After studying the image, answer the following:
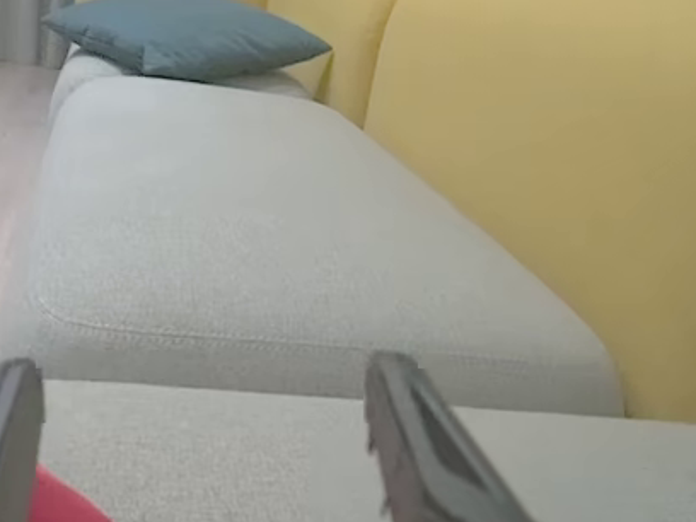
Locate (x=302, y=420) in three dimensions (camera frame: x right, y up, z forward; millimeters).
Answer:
(-27, -96, 500)

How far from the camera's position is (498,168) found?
1.163m

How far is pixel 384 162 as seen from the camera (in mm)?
1292

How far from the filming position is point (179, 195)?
886 millimetres

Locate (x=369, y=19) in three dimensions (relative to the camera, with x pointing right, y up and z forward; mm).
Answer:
(38, 495, 1779)

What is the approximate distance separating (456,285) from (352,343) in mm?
150

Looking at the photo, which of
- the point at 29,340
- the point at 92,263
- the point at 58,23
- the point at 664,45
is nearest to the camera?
the point at 29,340

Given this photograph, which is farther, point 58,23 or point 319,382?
point 58,23

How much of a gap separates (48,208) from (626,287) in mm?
595

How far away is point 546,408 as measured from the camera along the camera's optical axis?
76.0cm

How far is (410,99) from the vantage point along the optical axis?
59.32 inches

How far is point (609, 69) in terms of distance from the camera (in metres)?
0.964

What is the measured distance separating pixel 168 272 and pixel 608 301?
0.455 meters

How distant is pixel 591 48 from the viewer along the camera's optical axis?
1012 mm

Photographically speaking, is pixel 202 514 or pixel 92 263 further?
pixel 92 263

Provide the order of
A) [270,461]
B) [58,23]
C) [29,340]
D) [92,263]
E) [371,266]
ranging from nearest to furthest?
[270,461], [29,340], [92,263], [371,266], [58,23]

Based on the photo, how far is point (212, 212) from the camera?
847 mm

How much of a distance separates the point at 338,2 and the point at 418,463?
196.7 centimetres

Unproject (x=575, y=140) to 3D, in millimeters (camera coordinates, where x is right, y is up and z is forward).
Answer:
(250, 133, 1002)

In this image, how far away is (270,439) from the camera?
0.464m

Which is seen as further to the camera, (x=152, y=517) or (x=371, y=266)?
(x=371, y=266)

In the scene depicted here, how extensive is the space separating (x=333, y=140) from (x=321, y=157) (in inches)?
5.69

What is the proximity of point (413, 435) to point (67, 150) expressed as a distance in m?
1.064
